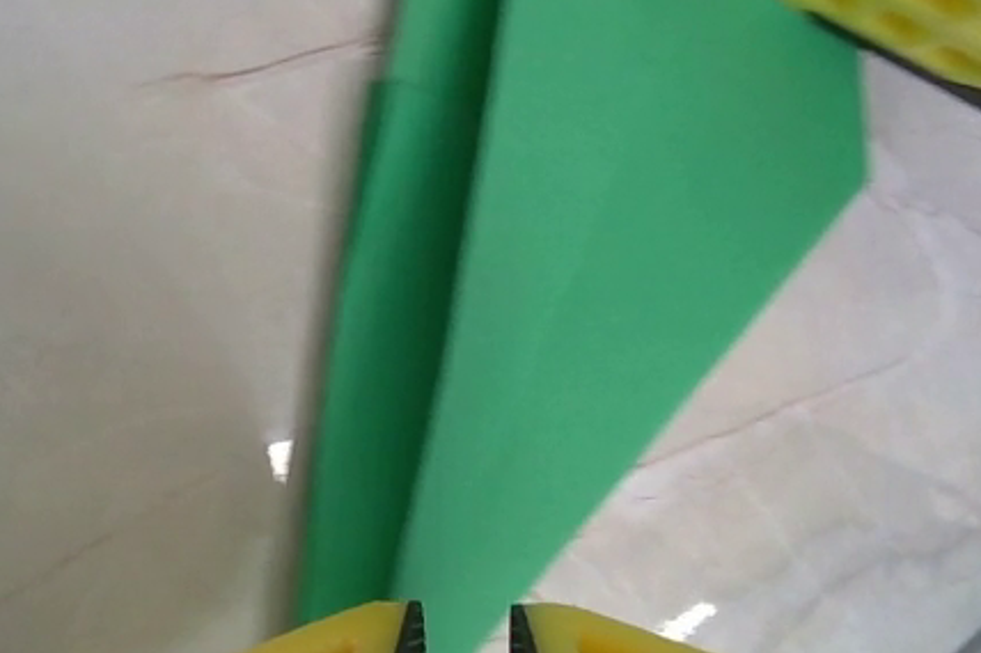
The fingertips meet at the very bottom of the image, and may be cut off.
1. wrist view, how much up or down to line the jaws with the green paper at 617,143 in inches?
Up by 1.5 inches
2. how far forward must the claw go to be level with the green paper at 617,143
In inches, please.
2.2 inches
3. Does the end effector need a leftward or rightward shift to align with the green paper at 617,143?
Right
